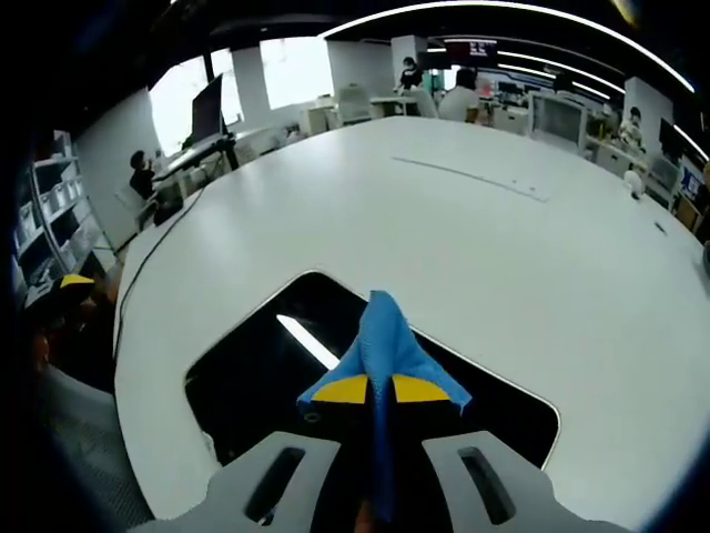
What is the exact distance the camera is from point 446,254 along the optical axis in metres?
0.205

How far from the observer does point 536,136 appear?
1164 millimetres

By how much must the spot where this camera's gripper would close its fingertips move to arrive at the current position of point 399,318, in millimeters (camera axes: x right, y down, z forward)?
(8, -28, 9)

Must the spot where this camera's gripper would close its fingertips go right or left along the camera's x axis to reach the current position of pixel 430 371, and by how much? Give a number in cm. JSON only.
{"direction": "right", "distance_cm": 2.3}

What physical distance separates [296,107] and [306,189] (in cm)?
516.3

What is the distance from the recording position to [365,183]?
0.338m

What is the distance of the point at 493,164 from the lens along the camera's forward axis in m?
0.376

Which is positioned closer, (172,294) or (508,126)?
(172,294)

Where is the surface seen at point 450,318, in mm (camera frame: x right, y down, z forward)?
(59, 33, 158)

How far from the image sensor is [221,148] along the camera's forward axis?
63.5 centimetres

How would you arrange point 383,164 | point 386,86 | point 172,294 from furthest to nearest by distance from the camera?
point 386,86 → point 383,164 → point 172,294

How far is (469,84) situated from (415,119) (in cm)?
131.0

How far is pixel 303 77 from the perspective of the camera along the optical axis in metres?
3.666

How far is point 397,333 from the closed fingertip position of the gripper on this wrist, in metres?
0.021

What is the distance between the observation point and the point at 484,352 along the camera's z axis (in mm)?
134

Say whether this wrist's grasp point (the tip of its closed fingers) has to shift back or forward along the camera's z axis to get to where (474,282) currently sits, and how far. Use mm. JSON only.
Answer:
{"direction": "forward", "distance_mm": 51}

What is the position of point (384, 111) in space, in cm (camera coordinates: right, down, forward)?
(28.2, -272.9, 333.9)

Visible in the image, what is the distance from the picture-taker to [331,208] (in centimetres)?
29.2

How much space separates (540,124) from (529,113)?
0.114 metres

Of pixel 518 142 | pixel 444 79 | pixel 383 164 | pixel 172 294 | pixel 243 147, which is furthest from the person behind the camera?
pixel 444 79

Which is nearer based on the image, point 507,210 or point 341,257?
point 341,257

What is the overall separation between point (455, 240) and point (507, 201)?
0.133m

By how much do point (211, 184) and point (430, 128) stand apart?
0.708 metres

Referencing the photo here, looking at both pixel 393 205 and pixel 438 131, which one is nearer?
pixel 393 205

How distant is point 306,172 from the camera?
1.359 feet

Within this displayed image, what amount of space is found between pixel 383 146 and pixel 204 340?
52.3 cm

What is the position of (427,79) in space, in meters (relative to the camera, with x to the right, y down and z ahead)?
(0.927, -2.979, 2.655)
